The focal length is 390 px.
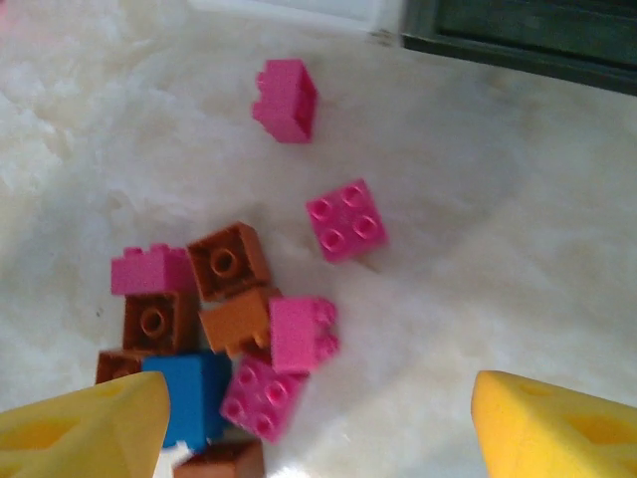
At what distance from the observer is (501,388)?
0.081 meters

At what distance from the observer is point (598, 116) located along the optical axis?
0.600 ft

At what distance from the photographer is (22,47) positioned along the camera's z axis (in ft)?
0.922

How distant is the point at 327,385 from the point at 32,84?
28.8 cm

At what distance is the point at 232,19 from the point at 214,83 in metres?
0.042

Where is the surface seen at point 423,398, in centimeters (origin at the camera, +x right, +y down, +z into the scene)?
(4.9, 7.4, 18.4)

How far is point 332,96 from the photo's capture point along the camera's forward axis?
0.217 meters

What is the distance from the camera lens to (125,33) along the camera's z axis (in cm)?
25.9

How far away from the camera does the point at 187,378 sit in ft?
0.590

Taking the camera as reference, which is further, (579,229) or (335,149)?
(335,149)

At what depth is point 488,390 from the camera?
0.086m

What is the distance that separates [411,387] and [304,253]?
0.085 metres

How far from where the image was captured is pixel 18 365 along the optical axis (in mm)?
242

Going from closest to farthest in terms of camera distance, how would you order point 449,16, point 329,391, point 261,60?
point 449,16 → point 329,391 → point 261,60

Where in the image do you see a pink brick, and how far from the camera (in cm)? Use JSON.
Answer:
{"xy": [300, 334], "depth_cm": 17.1}

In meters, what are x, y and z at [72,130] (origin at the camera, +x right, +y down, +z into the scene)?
(-0.165, -0.075, 0.259)

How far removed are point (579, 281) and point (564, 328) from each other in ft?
0.073

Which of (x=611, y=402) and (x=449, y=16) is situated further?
(x=449, y=16)
